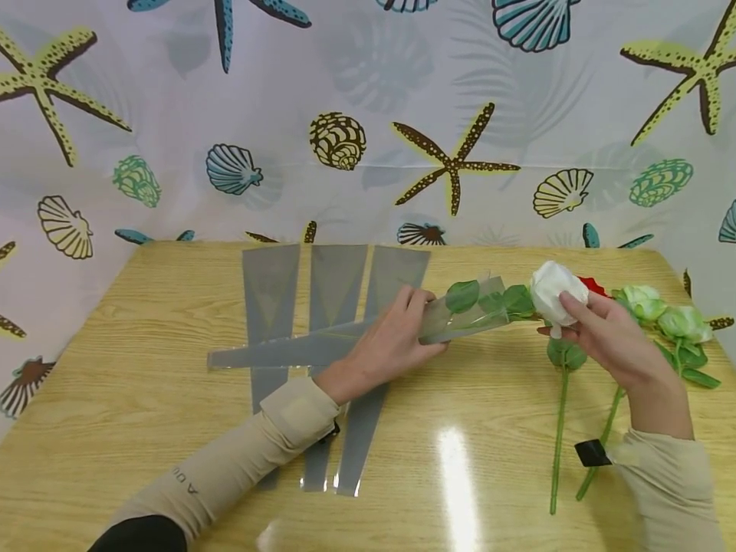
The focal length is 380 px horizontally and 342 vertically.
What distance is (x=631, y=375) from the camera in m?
0.375

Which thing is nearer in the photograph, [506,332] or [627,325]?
[627,325]

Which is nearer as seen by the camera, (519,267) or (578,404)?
(578,404)

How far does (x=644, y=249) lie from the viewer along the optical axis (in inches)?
26.96

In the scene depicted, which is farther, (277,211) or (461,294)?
(277,211)

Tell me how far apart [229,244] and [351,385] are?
449 mm

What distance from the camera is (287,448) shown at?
0.406 meters

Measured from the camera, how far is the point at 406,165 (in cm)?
58.8

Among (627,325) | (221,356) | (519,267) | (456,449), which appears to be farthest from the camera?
(519,267)

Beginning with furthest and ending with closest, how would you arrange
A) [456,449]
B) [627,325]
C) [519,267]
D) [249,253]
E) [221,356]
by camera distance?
[249,253] > [519,267] > [221,356] > [456,449] > [627,325]

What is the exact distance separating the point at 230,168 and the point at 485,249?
0.460 m

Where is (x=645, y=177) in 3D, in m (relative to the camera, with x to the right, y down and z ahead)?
(0.435, -0.172, 0.570)

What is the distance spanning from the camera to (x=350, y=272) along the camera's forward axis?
69.5 centimetres

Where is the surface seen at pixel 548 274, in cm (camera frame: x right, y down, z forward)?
(19.9, -0.1, 40.9)

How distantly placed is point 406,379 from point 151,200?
0.528m

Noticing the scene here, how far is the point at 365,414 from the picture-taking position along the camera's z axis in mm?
513

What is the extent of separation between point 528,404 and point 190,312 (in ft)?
1.783

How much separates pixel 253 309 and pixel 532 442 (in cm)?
46.7

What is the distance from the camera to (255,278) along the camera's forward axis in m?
0.701

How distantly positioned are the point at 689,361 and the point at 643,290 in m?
0.126

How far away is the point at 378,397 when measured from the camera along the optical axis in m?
0.525

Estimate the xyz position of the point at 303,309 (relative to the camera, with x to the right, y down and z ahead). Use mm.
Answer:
(-104, 61, 640)

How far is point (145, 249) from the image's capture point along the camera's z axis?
29.70 inches
